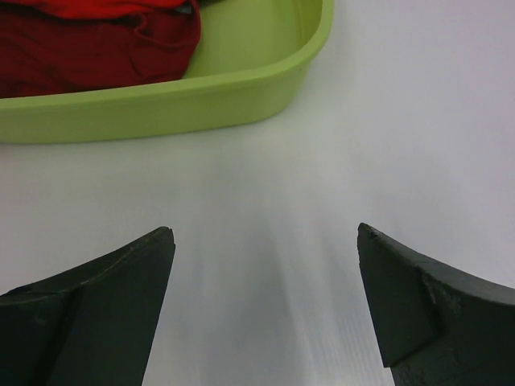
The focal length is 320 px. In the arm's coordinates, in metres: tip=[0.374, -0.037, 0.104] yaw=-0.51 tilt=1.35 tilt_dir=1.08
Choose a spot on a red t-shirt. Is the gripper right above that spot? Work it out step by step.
Red t-shirt: pixel (52, 55)
Where the gripper would land: (275, 275)
Offset right in the picture: about -0.189 m
Offset up in the picture: about 0.178 m
Picture right, in the arm's axes = (cos(yaw), sin(yaw)) = (cos(-0.51), sin(-0.51)) = (0.873, -0.488)
Picture up, in the arm's axes = (-sin(yaw), cos(yaw)) = (0.488, 0.873)
Move = offset right * picture right + offset up * picture up = -0.189 * (0.873, -0.488) + 0.178 * (0.488, 0.873) = (-0.078, 0.248) m
Goal = tip + move = (0.374, -0.037) + (-0.078, 0.248) = (0.296, 0.211) m
Length of the move = sqrt((-0.078)^2 + 0.248^2) = 0.260 m
Lined up (within 0.02 m)? 0.260 >= 0.02, so no
